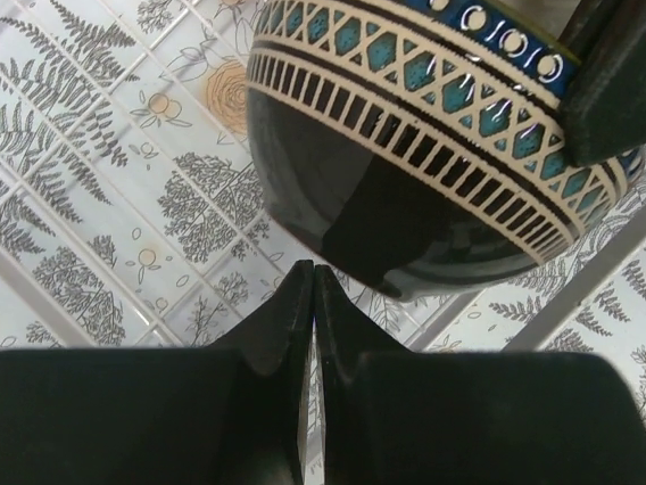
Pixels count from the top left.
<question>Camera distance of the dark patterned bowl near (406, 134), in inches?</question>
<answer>Approximately 3.4 inches</answer>
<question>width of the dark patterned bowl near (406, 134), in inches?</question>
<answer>Approximately 3.7 inches</answer>
